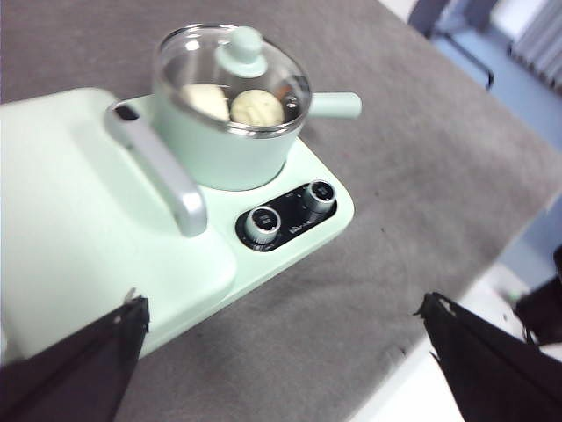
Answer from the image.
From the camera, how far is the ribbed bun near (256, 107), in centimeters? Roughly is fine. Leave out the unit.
39
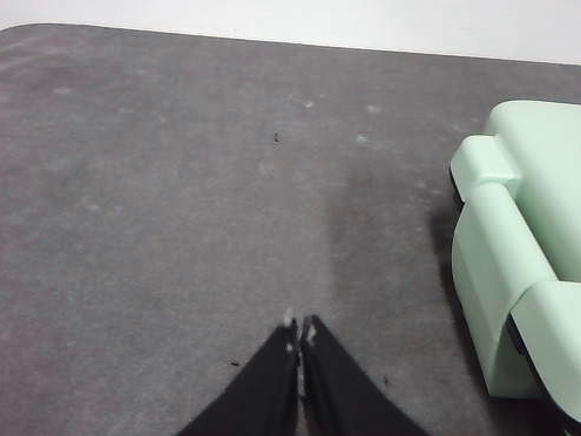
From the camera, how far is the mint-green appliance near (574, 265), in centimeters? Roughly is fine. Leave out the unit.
21
